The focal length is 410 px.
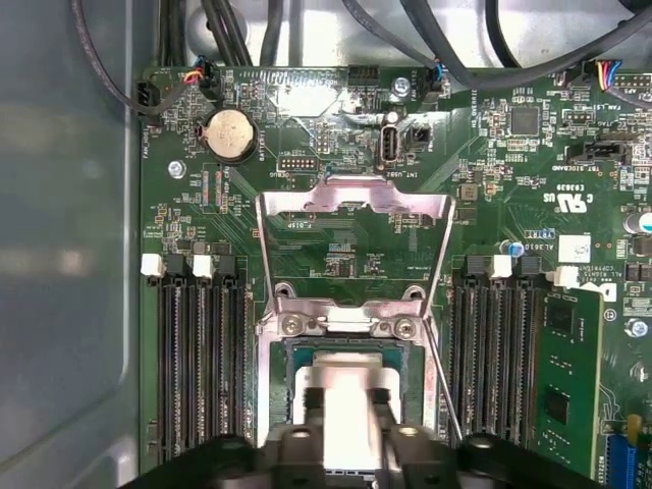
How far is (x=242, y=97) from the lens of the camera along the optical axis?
6.73 inches

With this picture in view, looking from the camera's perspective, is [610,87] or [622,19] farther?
[622,19]

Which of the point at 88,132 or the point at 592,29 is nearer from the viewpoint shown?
the point at 88,132

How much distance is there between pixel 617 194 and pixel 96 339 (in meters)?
0.215

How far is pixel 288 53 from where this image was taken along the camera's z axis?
0.605 ft

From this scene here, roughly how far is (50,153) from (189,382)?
0.103 m

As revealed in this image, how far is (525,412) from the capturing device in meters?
0.167

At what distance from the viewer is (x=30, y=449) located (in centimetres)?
11.7

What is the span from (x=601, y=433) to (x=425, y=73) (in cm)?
16.9

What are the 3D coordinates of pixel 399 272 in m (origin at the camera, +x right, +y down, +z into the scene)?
(0.032, 0.010, 0.170)

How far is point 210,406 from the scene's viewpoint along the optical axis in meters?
0.173

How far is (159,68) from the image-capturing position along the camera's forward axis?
172mm

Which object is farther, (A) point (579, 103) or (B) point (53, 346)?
(A) point (579, 103)

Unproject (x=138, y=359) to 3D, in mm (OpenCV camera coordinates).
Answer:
(-80, 47, 173)

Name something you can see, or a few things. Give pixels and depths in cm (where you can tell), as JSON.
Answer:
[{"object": "green circuit board", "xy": [204, 204], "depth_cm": 17.2}, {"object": "round coin battery", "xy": [231, 132], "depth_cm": 16.5}, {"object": "cpu cover", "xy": [350, 192]}]

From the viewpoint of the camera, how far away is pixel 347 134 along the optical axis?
170mm

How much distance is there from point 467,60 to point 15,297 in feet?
0.630

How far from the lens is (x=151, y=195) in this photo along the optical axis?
173 mm
